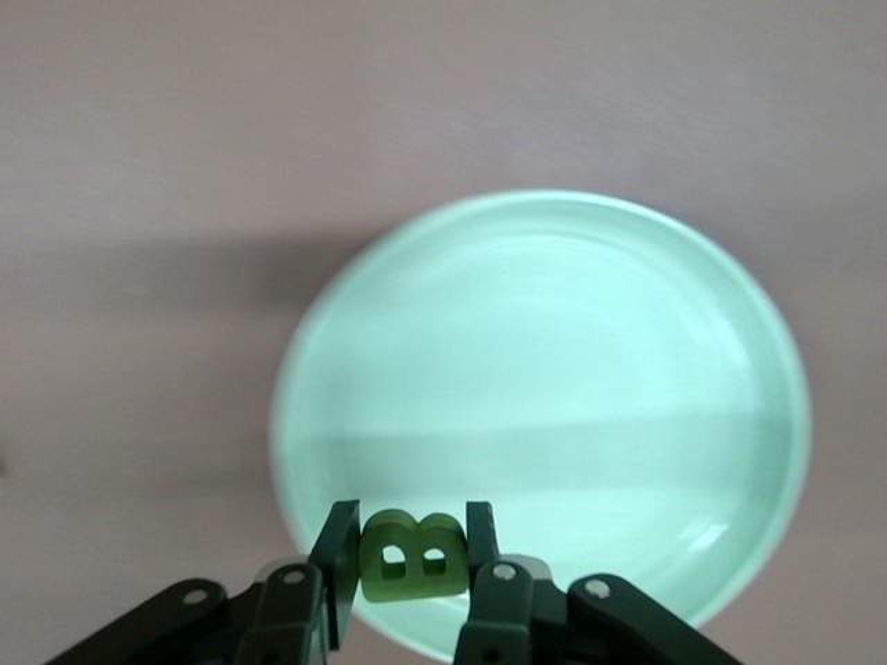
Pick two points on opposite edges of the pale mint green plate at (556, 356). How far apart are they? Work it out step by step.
Physical size ≈ 19.2 cm
Edges: (294, 341), (808, 441)
Size in pixels = √((808 − 294)² + (441 − 341)²) = 524 px
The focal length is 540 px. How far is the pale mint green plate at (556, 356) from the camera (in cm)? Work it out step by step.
Depth = focal length × physical size / size in pixels = 540 × 19.2 / 524 = 19.8 cm
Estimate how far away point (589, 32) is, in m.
0.193
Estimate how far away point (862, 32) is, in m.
0.191
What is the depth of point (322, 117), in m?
0.202
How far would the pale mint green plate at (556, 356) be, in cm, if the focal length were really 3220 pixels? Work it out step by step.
Depth = focal length × physical size / size in pixels = 3220 × 19.2 / 524 = 118.0 cm
